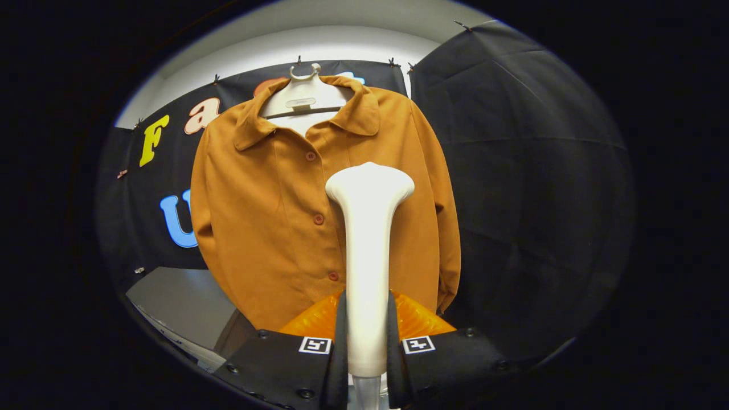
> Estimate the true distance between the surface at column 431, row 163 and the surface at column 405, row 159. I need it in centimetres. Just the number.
5.3
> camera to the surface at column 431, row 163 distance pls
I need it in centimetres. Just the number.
29.6
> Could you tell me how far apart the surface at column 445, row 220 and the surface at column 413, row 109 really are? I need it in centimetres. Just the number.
24.1
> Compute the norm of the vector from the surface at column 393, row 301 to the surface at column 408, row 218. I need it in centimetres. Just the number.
18.3
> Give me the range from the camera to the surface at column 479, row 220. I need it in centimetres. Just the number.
60.9
